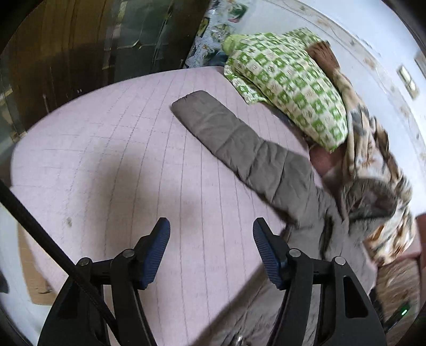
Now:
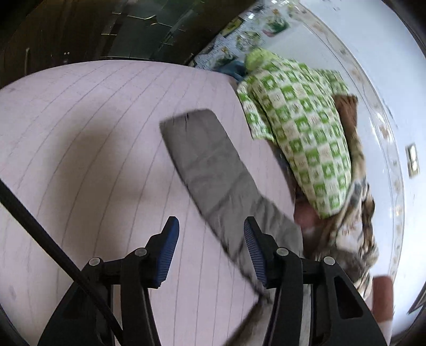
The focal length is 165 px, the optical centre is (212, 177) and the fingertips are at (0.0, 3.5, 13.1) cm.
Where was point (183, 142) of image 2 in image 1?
[187, 112]
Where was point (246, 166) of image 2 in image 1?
[245, 123]
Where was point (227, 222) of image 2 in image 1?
[233, 155]
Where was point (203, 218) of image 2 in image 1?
[214, 156]
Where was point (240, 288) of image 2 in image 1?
[261, 210]
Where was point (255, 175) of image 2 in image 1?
[255, 127]
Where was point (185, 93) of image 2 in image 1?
[183, 85]
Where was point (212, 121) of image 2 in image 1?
[205, 96]
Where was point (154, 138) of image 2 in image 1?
[167, 116]
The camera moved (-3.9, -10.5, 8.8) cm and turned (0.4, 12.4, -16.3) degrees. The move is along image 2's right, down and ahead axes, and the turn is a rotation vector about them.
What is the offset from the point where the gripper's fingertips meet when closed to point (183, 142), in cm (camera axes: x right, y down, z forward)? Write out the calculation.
Same point in image 1: (187, 112)
Lens distortion: too large to triangulate
Estimated depth ≈ 22.0 cm
Right of the camera ≈ -4.0 cm
Down from the camera ≈ -4.8 cm
From the fingertips = (right, down, depth) - fingertips = (-4.0, -4.8, 22.0) - (0.0, 3.5, 13.1) = (-4.0, -8.3, 8.9) cm
Is that point where the fingertips would close? no
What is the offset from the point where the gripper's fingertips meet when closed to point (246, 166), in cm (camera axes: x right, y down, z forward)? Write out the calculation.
Same point in image 1: (245, 123)
Lens distortion: too large to triangulate
Estimated depth ≈ 34.0 cm
Right of the camera ≈ 7.3 cm
Down from the camera ≈ -2.3 cm
From the fingertips = (right, down, depth) - fingertips = (7.3, -2.3, 34.0) - (0.0, 3.5, 13.1) = (7.3, -5.8, 20.9) cm
Is that point where the fingertips would close? no
